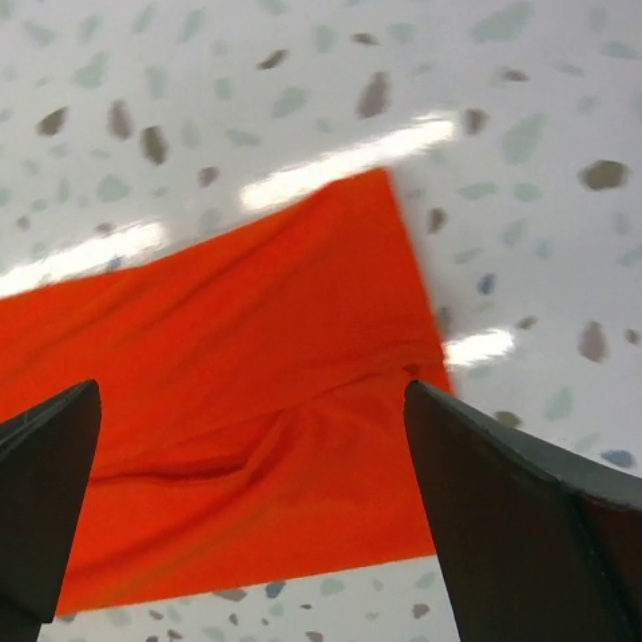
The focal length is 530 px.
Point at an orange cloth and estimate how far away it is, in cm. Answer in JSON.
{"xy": [252, 357], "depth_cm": 29.2}
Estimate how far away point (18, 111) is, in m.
0.291
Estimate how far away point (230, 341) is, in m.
0.293
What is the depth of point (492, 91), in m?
0.245
